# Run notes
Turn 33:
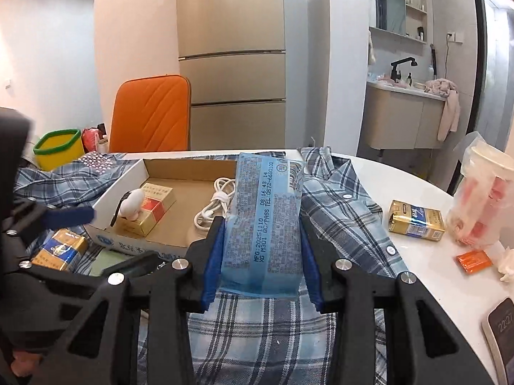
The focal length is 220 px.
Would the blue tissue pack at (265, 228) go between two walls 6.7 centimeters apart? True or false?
True

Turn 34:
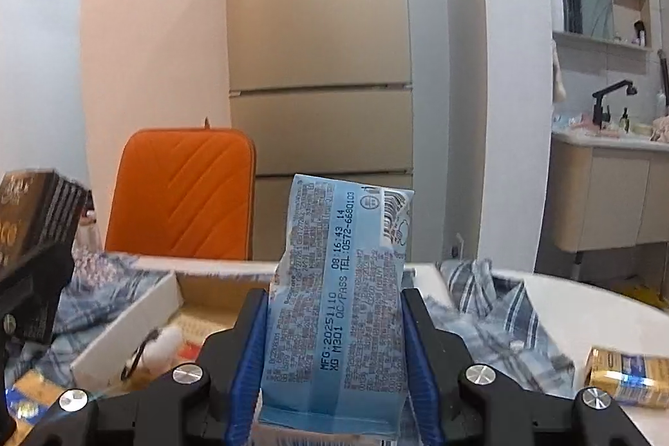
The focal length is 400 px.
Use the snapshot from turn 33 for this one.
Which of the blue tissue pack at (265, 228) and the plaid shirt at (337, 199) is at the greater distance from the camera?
plaid shirt

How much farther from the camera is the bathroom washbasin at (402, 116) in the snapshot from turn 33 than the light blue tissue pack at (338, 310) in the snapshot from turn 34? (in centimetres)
110

